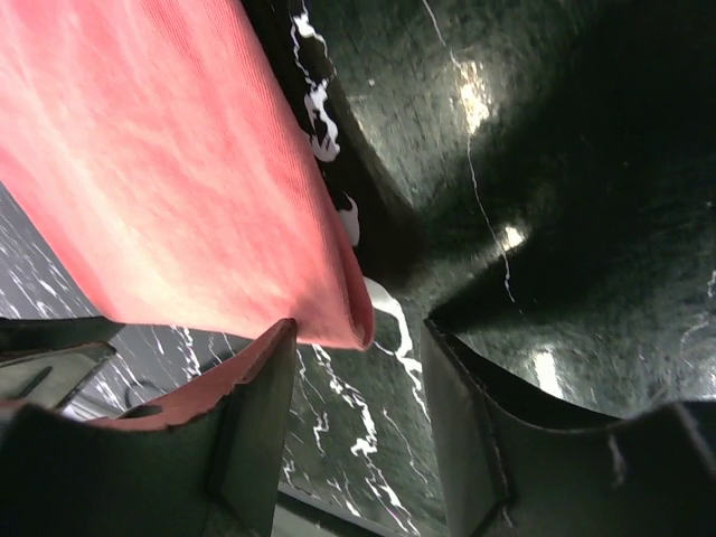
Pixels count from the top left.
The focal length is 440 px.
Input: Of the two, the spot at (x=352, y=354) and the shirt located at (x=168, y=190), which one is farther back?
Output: spot at (x=352, y=354)
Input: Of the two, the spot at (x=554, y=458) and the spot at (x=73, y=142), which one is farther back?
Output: spot at (x=73, y=142)
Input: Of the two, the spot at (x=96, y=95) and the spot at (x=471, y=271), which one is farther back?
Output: spot at (x=96, y=95)
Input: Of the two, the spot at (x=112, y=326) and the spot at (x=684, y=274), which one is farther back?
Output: spot at (x=112, y=326)
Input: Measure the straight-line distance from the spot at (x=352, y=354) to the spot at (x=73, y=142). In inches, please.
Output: 6
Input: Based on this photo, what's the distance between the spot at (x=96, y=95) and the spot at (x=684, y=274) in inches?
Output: 7
